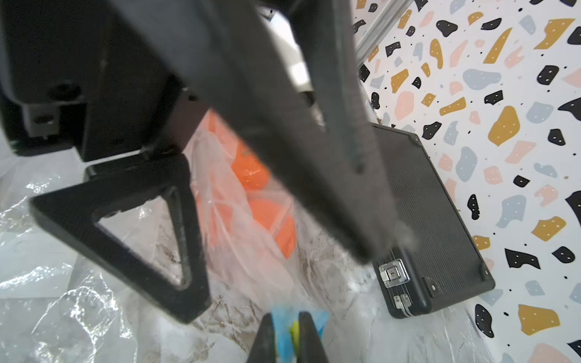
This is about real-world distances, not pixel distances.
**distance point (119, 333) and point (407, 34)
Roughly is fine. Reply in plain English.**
From point (119, 333) to point (407, 34) it is 731 mm.

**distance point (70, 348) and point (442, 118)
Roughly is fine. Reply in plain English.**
From point (70, 348) to point (442, 118) it is 641 mm.

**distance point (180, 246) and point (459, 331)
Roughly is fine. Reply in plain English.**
From point (180, 246) to point (459, 331) it is 472 mm.

